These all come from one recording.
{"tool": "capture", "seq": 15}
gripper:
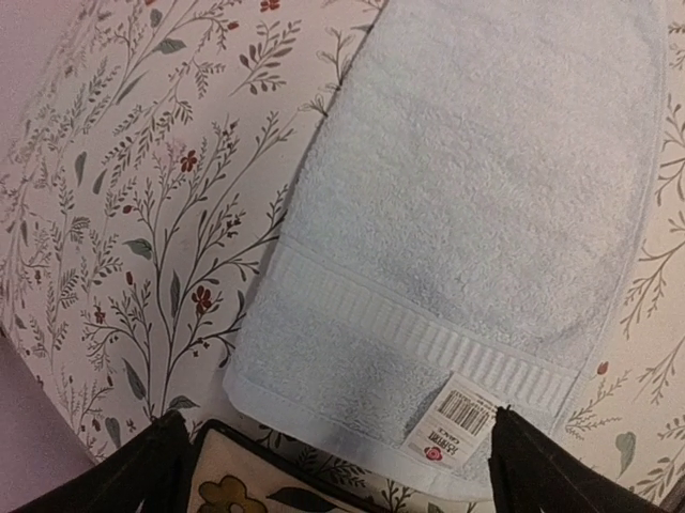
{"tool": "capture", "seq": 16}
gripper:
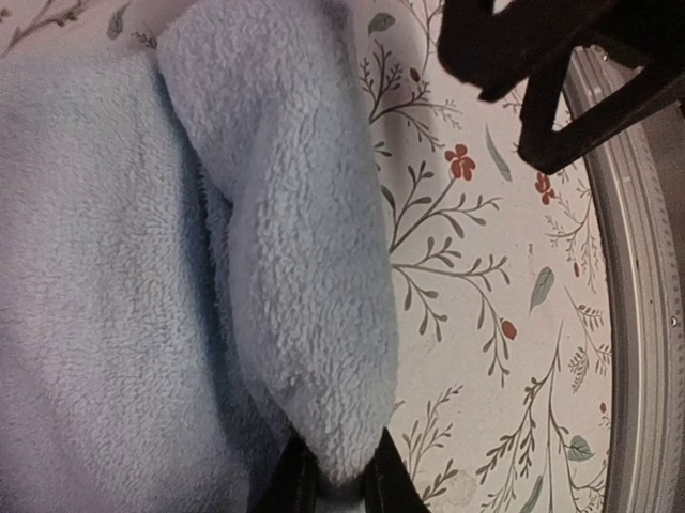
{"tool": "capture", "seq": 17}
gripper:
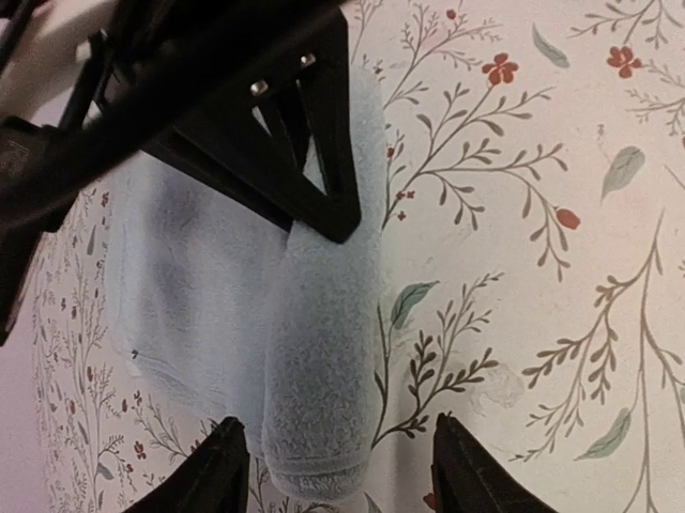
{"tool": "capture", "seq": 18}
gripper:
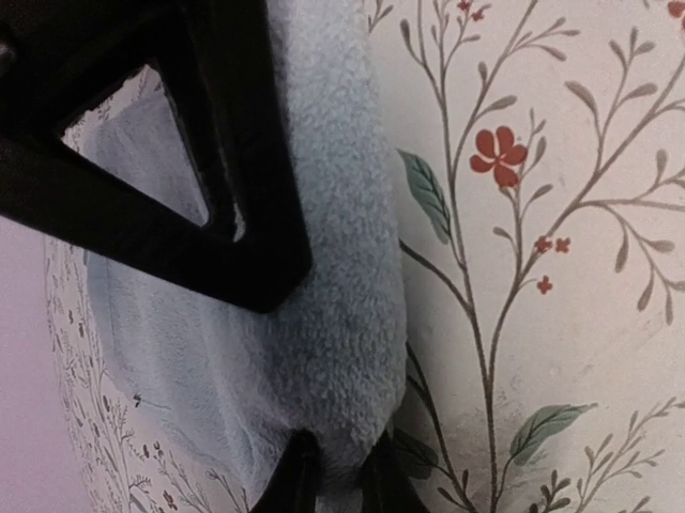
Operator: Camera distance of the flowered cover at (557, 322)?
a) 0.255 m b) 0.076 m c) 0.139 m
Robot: b
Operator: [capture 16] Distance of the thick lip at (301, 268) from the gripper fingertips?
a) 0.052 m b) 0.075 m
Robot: a
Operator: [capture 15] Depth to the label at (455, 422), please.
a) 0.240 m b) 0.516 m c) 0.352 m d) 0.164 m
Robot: d
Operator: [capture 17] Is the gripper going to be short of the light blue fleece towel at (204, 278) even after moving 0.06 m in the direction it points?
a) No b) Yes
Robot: b
